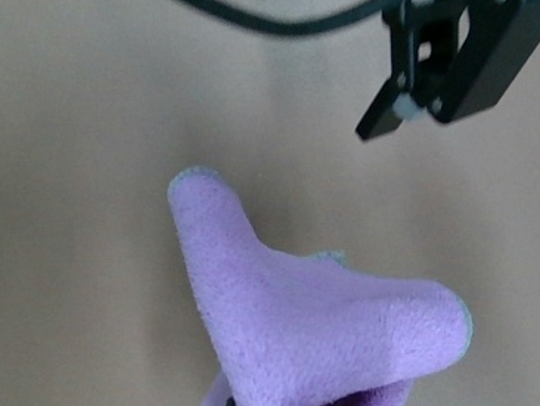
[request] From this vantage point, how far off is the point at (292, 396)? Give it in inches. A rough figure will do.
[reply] around 6 in
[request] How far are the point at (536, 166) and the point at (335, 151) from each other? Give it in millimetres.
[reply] around 163 mm
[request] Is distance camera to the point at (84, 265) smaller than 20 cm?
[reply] no
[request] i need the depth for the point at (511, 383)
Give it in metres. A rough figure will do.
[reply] around 0.42 m
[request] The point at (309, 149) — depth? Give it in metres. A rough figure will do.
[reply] around 0.46 m
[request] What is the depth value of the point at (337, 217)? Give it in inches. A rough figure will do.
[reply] around 18 in
